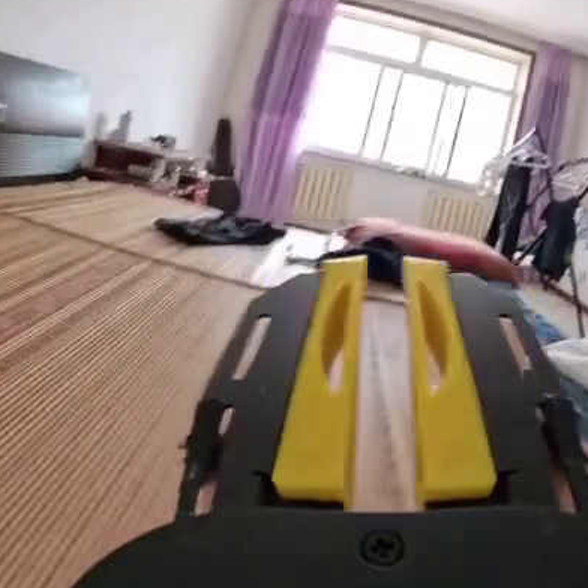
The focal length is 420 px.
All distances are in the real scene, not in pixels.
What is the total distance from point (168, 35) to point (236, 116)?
1971 mm

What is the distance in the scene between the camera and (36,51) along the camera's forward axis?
214.3 cm

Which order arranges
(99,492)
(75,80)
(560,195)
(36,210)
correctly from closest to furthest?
(99,492), (36,210), (75,80), (560,195)

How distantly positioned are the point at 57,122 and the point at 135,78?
44.50 inches

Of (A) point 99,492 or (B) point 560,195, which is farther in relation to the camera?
(B) point 560,195

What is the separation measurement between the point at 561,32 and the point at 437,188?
2828 millimetres

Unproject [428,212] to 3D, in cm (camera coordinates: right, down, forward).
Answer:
(184.7, -110.9, 556.0)

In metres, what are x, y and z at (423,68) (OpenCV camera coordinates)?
(1.745, -3.144, 5.140)

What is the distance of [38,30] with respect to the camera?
2069mm

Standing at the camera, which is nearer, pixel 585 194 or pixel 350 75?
pixel 585 194

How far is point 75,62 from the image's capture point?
2525 millimetres

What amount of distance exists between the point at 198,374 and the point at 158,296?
0.41m

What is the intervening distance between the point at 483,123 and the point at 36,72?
5.45 metres

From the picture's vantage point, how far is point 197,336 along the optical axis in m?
1.12

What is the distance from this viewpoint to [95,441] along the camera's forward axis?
2.276ft

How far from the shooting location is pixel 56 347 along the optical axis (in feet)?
2.98

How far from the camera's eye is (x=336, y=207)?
5.73 m

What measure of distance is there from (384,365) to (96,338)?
71.1 cm

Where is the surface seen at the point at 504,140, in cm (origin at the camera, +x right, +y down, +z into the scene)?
(297.6, -214.5, 521.1)

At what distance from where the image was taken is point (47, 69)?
2.25 meters

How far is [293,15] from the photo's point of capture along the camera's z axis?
4903 millimetres

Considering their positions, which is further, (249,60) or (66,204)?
(249,60)

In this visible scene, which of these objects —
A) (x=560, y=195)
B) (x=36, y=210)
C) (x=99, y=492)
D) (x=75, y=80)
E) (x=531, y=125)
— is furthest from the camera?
(x=531, y=125)
